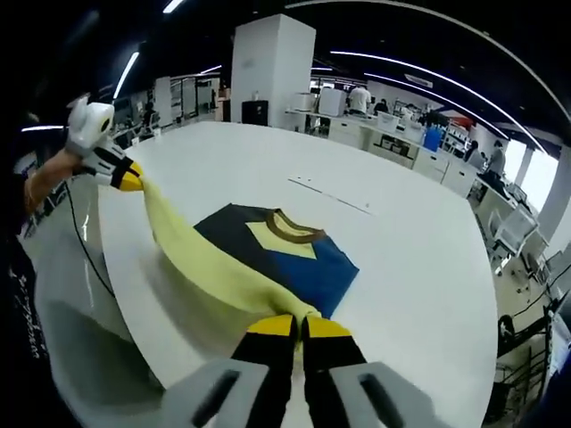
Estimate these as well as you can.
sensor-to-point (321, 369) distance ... 0.059 meters
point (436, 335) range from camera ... 0.220 meters
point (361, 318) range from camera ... 0.256 meters
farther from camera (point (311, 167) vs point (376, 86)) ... point (376, 86)
